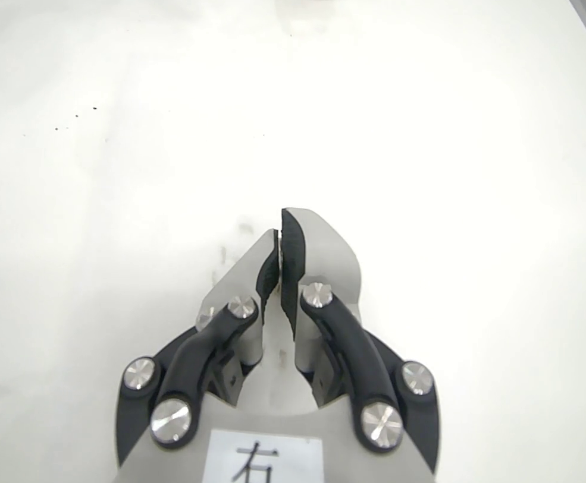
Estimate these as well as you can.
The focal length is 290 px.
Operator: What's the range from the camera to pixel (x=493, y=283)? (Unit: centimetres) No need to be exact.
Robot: Roughly 17 cm.
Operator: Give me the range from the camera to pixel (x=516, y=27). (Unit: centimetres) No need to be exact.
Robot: Depth: 24 cm.
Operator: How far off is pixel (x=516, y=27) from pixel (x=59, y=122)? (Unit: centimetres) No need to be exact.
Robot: 36 cm
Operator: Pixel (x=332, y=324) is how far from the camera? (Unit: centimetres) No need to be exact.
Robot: It's about 7 cm away.
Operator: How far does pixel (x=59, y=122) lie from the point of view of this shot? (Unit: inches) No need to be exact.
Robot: Somewhere near 5 in.
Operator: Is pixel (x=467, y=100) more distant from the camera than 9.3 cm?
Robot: Yes
